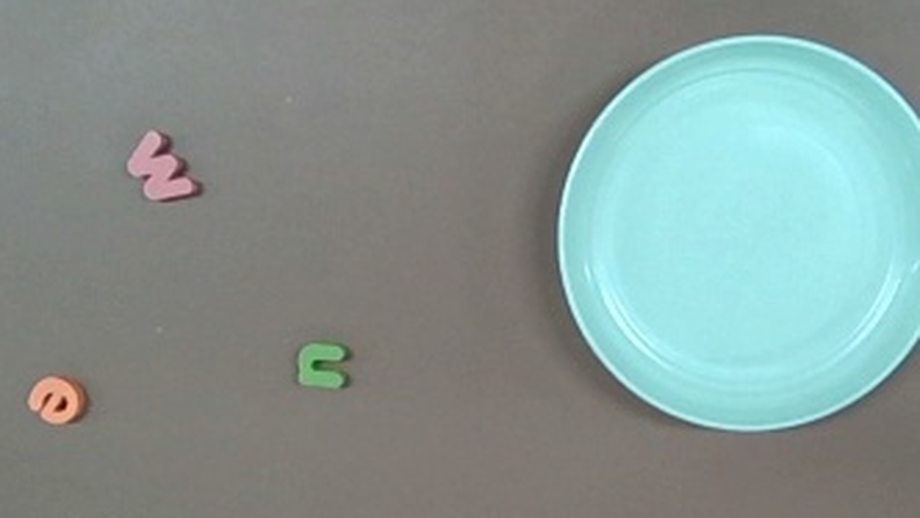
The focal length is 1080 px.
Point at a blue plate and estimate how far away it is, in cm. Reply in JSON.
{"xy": [755, 198], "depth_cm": 55.4}
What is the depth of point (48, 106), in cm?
55.0
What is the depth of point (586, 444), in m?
0.585
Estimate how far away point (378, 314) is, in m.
0.571
